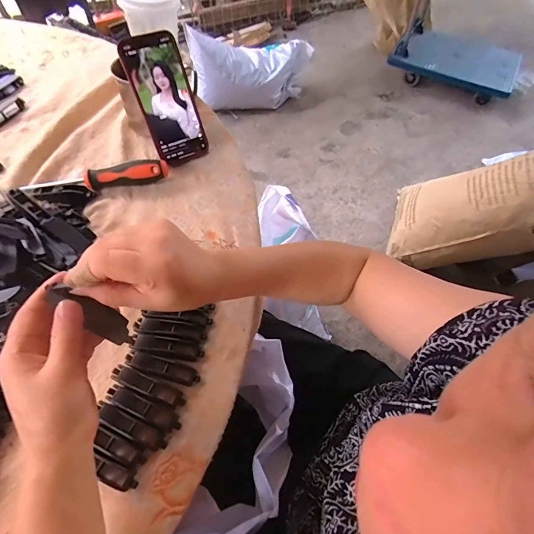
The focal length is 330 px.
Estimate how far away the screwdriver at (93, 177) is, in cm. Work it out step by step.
Opposite edges: (18, 188), (169, 170)
Real span across the line of sight ≈ 21.0 cm
Span in pixels = √((169 − 18)² + (188 − 170)²) = 152 px
Distance from the camera = focal length × real span / span in pixels = 330 × 21.0 / 152 = 45.6 cm
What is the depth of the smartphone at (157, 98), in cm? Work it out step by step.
Opposite edges: (141, 34), (186, 162)
Real span across the line of sight ≈ 19.0 cm
Span in pixels = √((186 − 141)² + (162 − 34)²) = 136 px
Distance from the camera = focal length × real span / span in pixels = 330 × 19.0 / 136 = 46.1 cm
